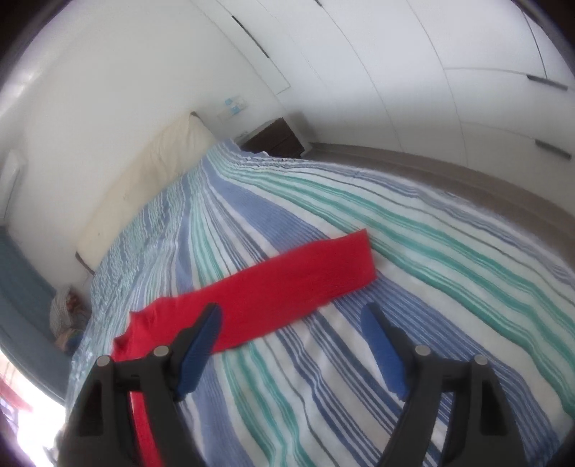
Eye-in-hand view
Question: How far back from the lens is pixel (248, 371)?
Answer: 20.2 centimetres

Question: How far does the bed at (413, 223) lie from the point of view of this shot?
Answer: 19.4 centimetres

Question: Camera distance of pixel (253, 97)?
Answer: 154.6 centimetres

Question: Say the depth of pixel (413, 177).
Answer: 94.6 centimetres

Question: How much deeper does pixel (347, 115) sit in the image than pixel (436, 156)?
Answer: 32.0 centimetres

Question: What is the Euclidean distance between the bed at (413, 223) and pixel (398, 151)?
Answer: 104.8 centimetres

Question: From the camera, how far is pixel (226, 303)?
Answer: 28.0 centimetres

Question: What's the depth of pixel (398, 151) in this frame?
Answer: 100.1 centimetres

